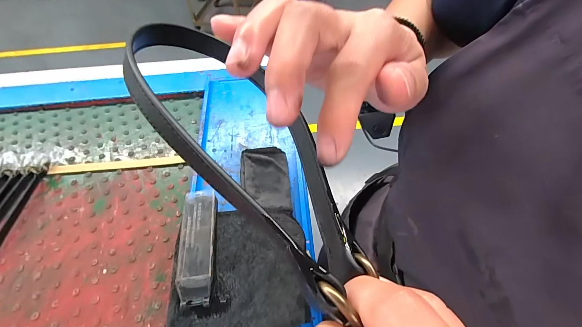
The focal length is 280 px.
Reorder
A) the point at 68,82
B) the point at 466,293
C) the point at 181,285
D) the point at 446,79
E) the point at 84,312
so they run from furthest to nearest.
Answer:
1. the point at 68,82
2. the point at 84,312
3. the point at 181,285
4. the point at 446,79
5. the point at 466,293

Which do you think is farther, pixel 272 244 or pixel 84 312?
pixel 84 312

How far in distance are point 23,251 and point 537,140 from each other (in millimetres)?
700

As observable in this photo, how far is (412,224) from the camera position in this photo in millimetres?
232

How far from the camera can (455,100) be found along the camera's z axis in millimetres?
201

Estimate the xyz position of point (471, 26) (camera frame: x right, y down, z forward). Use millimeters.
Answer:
(164, -125, 253)

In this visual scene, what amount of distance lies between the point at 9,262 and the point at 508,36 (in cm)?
72.3

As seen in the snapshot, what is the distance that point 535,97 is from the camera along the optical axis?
0.162 meters

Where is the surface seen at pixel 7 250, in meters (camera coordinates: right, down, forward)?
(-0.494, 0.151, 0.484)

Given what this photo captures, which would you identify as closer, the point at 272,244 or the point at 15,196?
the point at 272,244

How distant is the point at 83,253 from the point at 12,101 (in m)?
0.503

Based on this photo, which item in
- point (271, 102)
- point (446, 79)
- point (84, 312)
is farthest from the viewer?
point (84, 312)

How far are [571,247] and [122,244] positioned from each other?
1.820ft

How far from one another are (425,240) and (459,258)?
3.4 cm

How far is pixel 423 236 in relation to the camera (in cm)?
21.9

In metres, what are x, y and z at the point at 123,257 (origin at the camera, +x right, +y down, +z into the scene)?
(-0.281, 0.157, 0.466)

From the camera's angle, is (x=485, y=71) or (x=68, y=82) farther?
(x=68, y=82)

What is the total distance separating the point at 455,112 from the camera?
198 millimetres

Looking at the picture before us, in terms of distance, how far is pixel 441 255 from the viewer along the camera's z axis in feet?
0.653

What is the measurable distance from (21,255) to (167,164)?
0.277 m

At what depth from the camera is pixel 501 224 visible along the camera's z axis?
0.536ft

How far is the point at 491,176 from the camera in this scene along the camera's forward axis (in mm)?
171

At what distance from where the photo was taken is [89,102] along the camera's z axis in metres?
0.673
